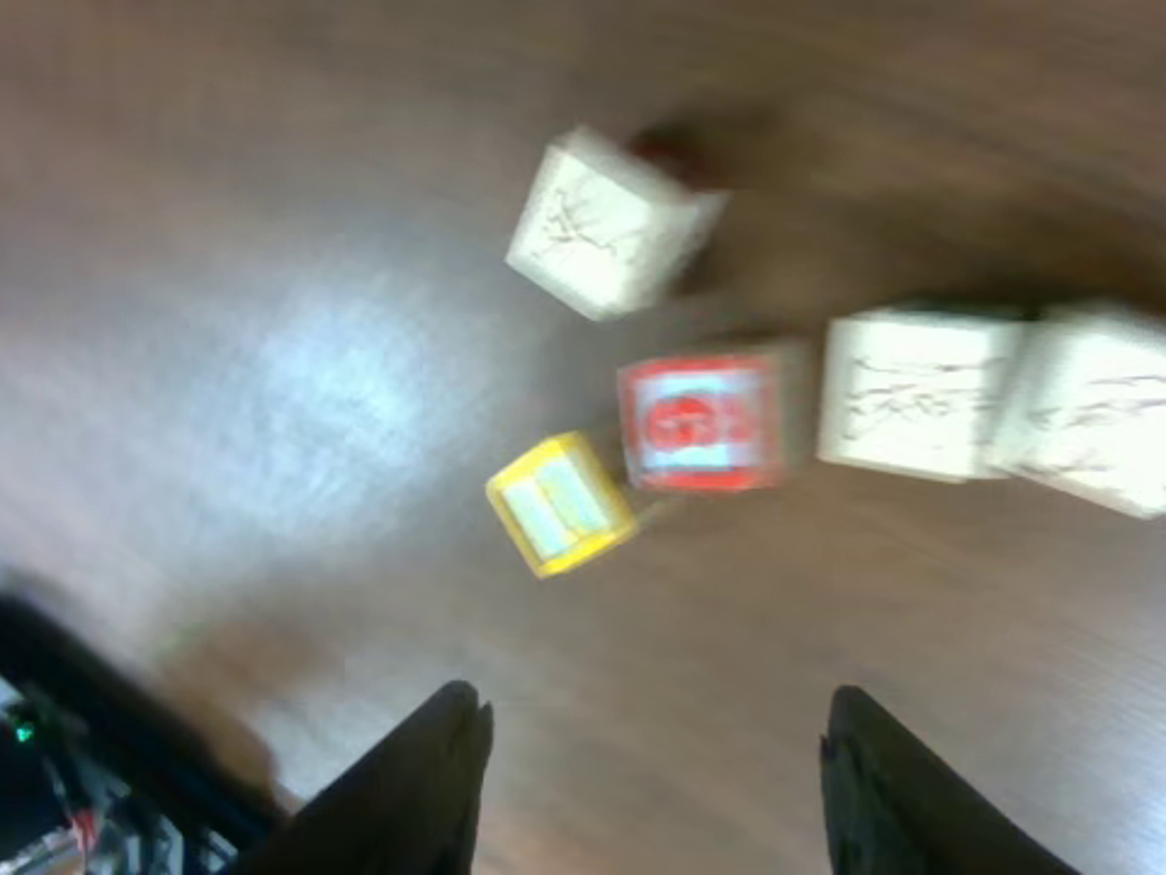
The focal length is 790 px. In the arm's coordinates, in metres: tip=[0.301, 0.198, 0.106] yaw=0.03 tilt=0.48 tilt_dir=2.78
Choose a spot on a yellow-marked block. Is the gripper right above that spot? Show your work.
Yellow-marked block: pixel (576, 531)
Where the gripper would land: (854, 472)
Offset right in the picture ≈ -0.069 m
Offset up in the picture ≈ -0.021 m
Picture right, in the arm's axes = (cos(yaw), sin(yaw)) = (cos(0.03), sin(0.03)) = (1.000, 0.030)
Picture up, in the arm's axes = (-sin(yaw), cos(yaw)) = (-0.030, 1.000)
Move = offset right · picture right + offset up · picture up = -0.069 · (1.000, 0.030) + (-0.021) · (-0.030, 1.000) = (-0.068, -0.023) m
New position = tip + move = (0.301, 0.198) + (-0.068, -0.023) = (0.233, 0.175) m
Distance to move = √((-0.068)² + (-0.023)²) = 0.072 m
Lined up (within 0.02 m)? 0.072 ≥ 0.02, so no
